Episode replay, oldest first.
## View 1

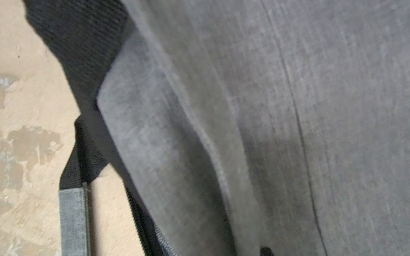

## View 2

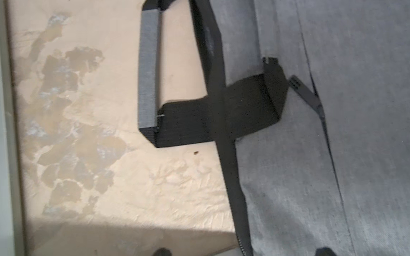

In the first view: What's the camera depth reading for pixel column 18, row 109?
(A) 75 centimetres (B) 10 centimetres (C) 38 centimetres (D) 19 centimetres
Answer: D
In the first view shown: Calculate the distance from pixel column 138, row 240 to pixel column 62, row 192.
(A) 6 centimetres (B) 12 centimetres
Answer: A
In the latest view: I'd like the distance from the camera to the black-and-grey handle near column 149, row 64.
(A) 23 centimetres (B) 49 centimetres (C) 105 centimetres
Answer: A
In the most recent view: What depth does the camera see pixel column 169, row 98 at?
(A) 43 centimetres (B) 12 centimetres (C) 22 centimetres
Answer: C
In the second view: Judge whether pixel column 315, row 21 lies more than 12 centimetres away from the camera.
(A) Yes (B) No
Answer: A
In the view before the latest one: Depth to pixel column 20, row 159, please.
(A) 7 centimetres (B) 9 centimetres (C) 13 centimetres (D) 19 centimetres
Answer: D
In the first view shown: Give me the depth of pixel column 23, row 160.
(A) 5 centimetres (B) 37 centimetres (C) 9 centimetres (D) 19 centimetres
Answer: D
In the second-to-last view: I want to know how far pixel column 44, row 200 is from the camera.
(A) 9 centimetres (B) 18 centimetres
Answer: B
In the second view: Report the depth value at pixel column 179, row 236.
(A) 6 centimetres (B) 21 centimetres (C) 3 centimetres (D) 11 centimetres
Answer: B
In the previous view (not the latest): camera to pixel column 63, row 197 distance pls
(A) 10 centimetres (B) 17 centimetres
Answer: B
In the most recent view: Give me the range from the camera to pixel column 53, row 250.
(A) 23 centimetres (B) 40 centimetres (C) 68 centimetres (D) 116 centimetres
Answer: A
